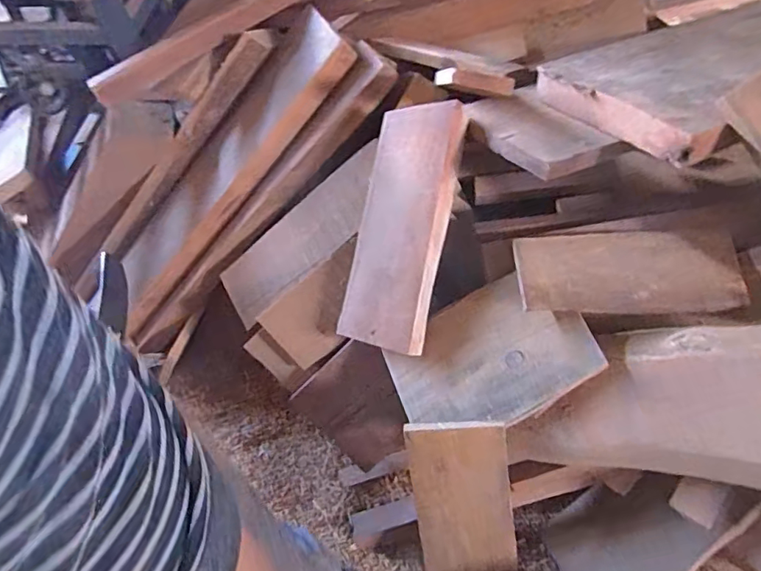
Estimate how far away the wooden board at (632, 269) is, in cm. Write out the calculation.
Endpoints: (517, 273), (742, 273)
Physical size ≈ 37.9 cm
Apparent size = 742 - 517 = 225 px
Focal length ≈ 510 px
Depth = focal length * physical size / apparent size = 510 * 37.9 / 225 = 85.9 cm
